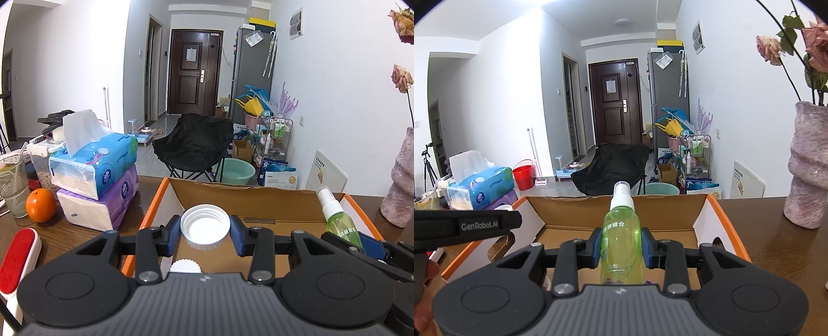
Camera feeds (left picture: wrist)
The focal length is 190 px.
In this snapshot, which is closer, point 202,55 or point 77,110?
point 77,110

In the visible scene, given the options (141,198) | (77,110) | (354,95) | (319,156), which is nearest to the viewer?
(141,198)

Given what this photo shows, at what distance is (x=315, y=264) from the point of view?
6.1 cm

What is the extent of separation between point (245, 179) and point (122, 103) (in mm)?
1851

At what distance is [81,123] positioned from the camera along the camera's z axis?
9.62 inches

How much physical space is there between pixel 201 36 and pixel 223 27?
564mm

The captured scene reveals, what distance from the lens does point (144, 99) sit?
311.0cm

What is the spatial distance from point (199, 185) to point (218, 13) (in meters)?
4.628

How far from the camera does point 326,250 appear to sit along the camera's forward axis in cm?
7.4

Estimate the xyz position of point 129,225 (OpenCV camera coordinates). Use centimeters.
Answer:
(-12.7, 8.7, 29.3)

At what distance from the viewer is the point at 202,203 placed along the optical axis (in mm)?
316

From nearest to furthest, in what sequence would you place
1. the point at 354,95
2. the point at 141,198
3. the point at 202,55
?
1. the point at 141,198
2. the point at 354,95
3. the point at 202,55

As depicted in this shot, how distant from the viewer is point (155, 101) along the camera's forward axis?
352.3 centimetres

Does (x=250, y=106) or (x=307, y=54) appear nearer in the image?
(x=307, y=54)

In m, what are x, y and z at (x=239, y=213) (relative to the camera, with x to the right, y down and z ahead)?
(0.056, 0.070, 0.322)

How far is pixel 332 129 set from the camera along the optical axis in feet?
3.494

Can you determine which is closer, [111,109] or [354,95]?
[354,95]

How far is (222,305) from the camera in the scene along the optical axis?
46 millimetres

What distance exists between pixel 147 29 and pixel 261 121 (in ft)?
7.968

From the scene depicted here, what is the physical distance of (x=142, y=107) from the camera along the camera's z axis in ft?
10.038

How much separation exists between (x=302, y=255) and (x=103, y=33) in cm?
291.6

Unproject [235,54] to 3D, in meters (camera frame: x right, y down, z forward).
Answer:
(0.430, -1.709, 2.413)

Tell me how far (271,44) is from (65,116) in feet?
9.450
